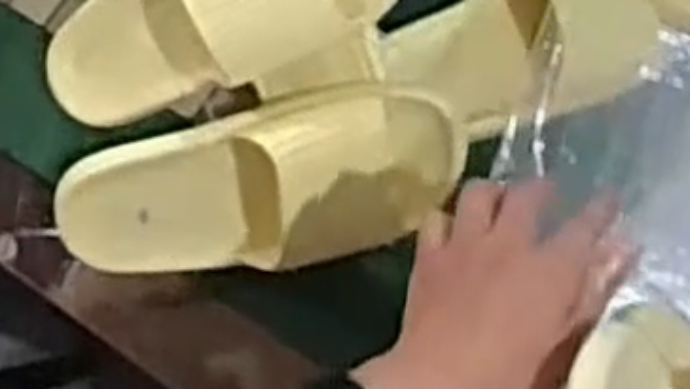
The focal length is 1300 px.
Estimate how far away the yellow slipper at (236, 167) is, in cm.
77.4
